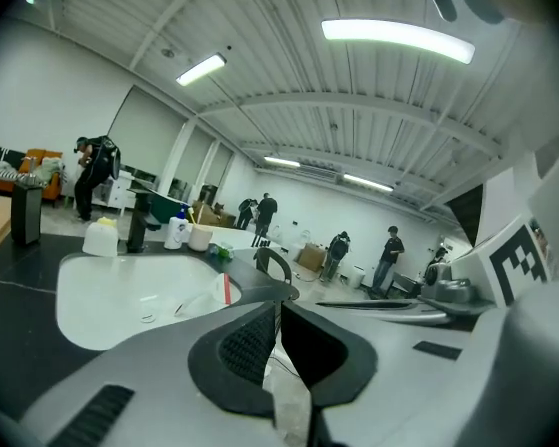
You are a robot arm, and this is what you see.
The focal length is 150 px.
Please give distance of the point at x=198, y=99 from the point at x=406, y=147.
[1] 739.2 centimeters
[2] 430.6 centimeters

2

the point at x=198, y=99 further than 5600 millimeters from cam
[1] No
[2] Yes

1

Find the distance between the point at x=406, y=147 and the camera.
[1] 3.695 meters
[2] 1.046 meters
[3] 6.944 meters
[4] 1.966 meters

4

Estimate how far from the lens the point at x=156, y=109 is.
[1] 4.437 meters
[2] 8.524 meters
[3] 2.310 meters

3

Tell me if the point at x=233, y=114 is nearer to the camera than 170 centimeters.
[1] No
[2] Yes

1

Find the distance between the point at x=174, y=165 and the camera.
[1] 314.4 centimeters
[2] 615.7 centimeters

1

